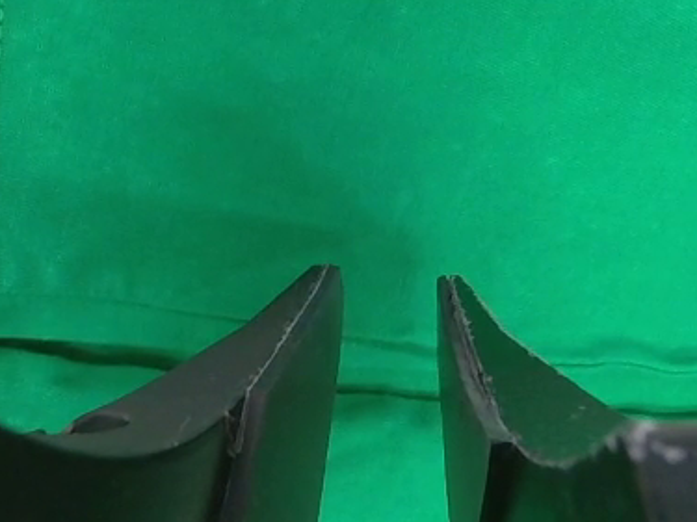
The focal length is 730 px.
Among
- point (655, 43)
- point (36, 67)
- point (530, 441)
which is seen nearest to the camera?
point (530, 441)

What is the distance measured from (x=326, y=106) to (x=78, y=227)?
5.8cm

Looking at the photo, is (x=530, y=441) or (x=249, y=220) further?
(x=249, y=220)

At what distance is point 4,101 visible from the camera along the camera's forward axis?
0.469 feet

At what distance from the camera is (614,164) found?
7.14 inches

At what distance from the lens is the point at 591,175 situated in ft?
0.59

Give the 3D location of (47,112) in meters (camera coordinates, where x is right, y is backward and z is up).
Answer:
(-0.059, -0.147, 0.029)

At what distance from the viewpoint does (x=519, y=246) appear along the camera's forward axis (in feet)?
0.60

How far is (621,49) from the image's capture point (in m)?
0.17

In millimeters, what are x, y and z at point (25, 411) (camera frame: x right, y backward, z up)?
(-70, -167, -32)

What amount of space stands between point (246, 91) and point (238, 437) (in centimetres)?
9.7

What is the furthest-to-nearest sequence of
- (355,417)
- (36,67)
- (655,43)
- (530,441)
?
(355,417) > (655,43) > (36,67) > (530,441)

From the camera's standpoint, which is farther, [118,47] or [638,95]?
[638,95]

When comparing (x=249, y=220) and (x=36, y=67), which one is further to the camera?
(x=249, y=220)

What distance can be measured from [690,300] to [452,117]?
94 millimetres

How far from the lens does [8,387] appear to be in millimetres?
165

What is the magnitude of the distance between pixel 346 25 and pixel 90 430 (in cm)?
10.5

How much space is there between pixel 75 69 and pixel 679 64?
138 mm

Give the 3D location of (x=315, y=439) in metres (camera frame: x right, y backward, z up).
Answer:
(-0.005, -0.118, -0.028)

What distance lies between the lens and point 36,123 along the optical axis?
0.482ft

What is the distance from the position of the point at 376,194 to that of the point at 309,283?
4.4 cm

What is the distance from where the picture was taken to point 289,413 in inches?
3.70

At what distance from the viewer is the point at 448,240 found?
180 mm
